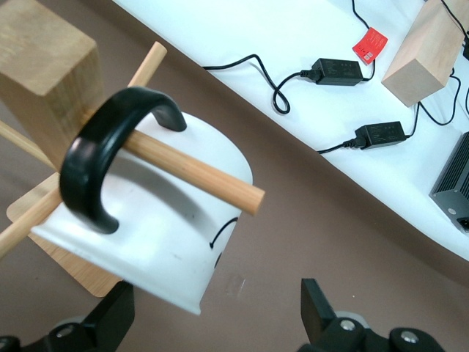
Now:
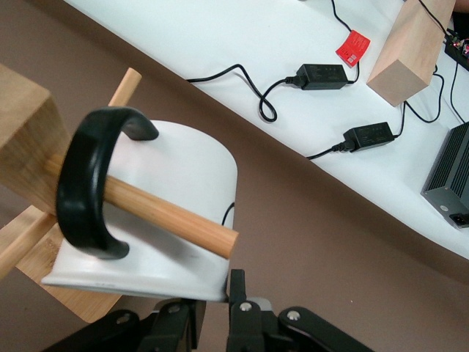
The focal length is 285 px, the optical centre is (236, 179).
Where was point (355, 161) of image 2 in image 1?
[365, 159]
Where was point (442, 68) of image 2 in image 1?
[460, 71]
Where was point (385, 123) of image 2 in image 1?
[398, 122]
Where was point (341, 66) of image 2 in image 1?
[357, 62]
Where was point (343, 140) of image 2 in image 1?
[354, 136]
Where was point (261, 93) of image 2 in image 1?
[276, 85]
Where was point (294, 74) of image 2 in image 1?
[310, 68]
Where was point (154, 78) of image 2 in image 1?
[173, 65]
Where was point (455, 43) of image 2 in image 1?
out of view
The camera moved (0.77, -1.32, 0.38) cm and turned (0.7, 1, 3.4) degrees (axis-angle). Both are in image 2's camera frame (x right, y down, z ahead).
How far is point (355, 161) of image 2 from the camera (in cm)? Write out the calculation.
In image 1: (365, 159)
Lens distortion: small
With the camera's turn undone = (365, 159) rotated by (-0.7, -1, -3.4) degrees = (358, 155)
Disparity in y = 155 - 161 = -6 px, too small to triangulate
Estimated depth ≈ 59.1 cm
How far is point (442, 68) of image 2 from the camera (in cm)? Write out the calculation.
In image 1: (460, 71)
Lens distortion: small
With the camera's turn undone = (460, 71) rotated by (-0.7, -1, -3.4) degrees = (444, 64)
Disparity in y = 64 - 68 = -4 px, too small to triangulate
Estimated depth ≈ 80.6 cm
